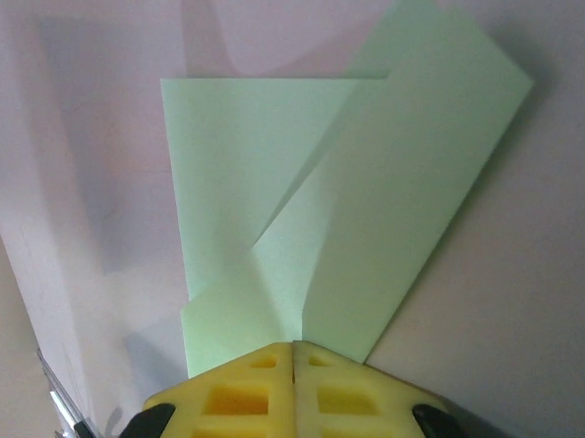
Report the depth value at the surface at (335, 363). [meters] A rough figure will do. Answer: Maybe 0.08 meters.
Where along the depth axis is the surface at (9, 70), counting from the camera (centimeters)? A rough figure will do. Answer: Approximately 23 centimeters.
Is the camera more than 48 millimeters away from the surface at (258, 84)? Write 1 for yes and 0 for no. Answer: 1
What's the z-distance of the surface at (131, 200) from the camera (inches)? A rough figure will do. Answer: Roughly 6 inches.
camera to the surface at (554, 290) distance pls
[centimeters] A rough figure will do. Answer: 5 centimeters from the camera.
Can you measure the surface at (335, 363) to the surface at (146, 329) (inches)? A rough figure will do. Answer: I get 5 inches.
